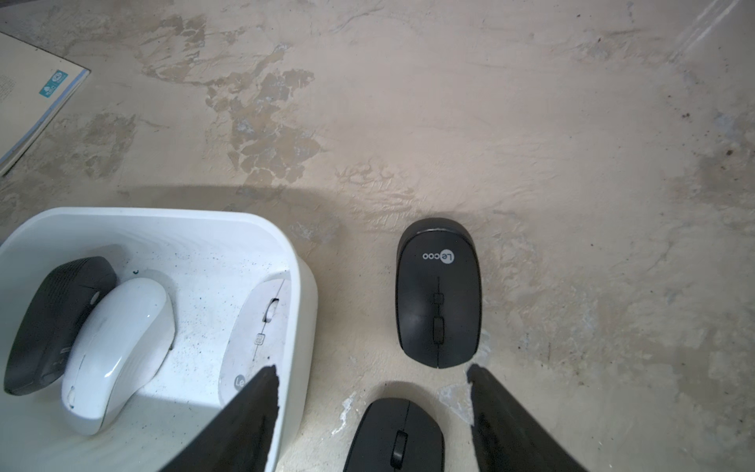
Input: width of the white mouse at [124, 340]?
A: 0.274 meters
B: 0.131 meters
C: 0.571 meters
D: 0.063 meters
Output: D
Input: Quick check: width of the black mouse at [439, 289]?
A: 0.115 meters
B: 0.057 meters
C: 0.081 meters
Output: B
